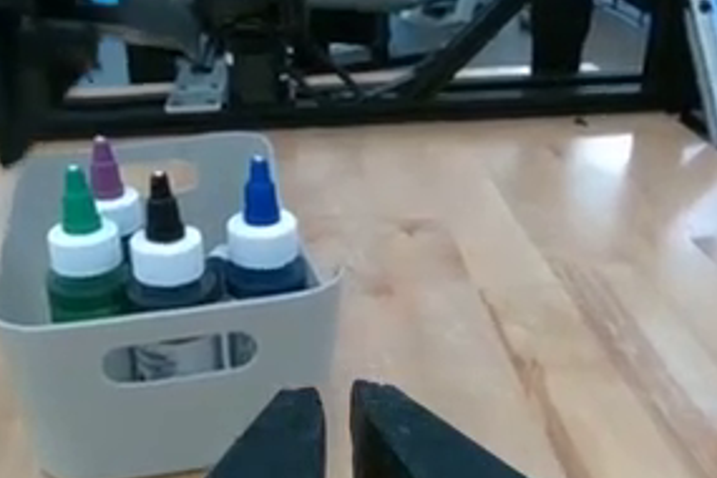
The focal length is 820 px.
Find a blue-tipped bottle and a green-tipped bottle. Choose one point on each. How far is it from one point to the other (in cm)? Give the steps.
Blue-tipped bottle: at (262, 270), depth ≈ 29.9 cm
Green-tipped bottle: at (84, 240), depth ≈ 29.9 cm
Difference across the image ≈ 6.6 cm
Depth difference = 29.9 - 29.9 = 0.0 cm
Total distance = sqrt(difference across the image^2 + depth difference^2) = sqrt(6.6^2 + 0.0^2) = 6.6 cm
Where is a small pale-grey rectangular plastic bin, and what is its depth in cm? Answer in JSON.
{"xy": [119, 431], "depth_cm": 30.8}
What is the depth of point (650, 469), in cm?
32.4
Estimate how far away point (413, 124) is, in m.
0.729
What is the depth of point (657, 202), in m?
0.547
